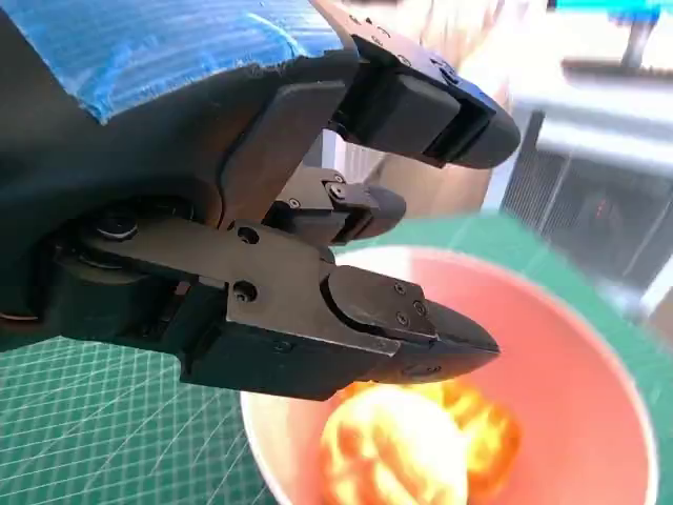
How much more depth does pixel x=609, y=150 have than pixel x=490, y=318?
0.637 meters.
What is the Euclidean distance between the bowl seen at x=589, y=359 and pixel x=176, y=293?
0.247 meters.
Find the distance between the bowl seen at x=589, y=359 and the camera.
0.235 meters.
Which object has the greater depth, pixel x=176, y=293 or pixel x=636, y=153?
Pixel x=636, y=153.
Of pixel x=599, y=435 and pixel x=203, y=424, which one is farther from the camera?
Pixel x=203, y=424.
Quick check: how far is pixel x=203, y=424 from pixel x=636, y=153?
1.029 meters.
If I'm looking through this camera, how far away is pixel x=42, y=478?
0.246 meters.
